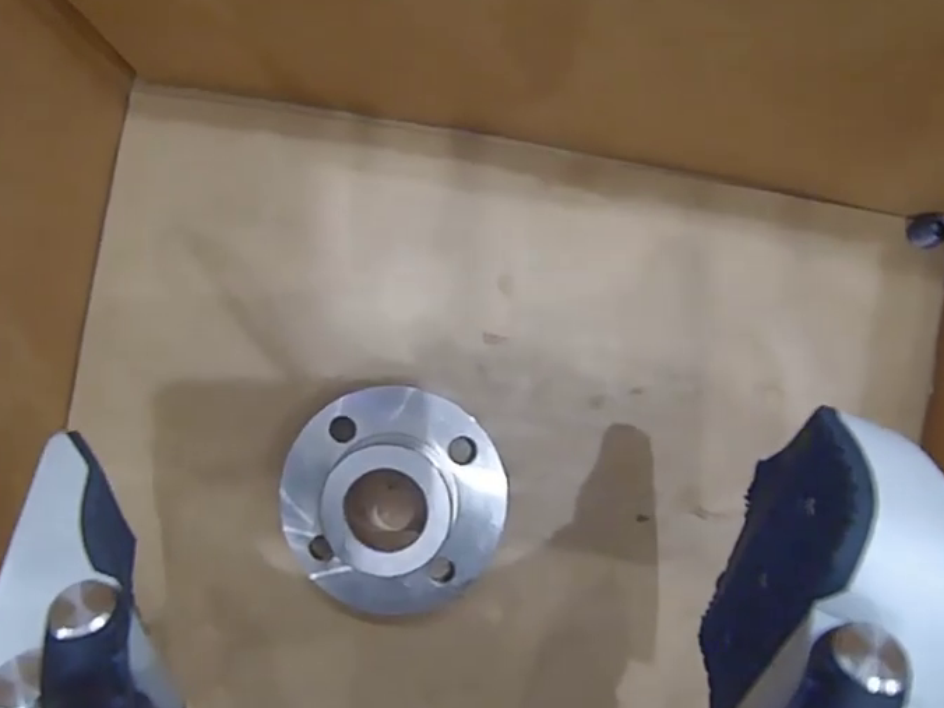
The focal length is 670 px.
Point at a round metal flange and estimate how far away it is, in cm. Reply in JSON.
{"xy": [394, 488], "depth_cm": 16.0}
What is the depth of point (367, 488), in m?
0.16
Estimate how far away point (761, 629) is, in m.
0.09
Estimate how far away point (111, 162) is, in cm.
17.3
